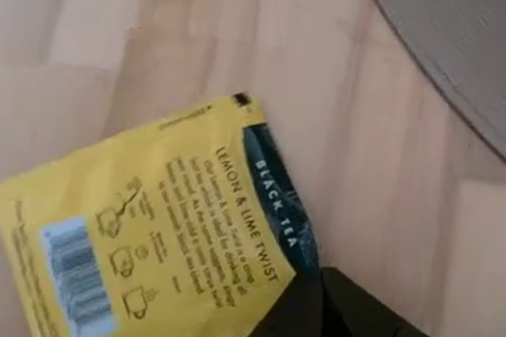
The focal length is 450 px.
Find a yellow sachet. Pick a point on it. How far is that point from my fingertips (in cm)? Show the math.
Where the fingertips would meet: pixel (321, 292), depth ≈ 11.0 cm
Yellow sachet: pixel (156, 231), depth ≈ 10.8 cm
Forward = object depth - fingertip depth = 10.8 - 11.0 = -0.2 cm
Right of the fingertips ≈ -4.0 cm
Down from the fingertips ≈ -1.5 cm
Distance = √(forward² + right² + down²) = √((-0.2)² + (-4.0)² + (-1.5)²) = 4.3 cm
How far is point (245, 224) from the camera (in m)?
0.108
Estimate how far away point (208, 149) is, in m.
0.112
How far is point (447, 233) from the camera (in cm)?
10.9
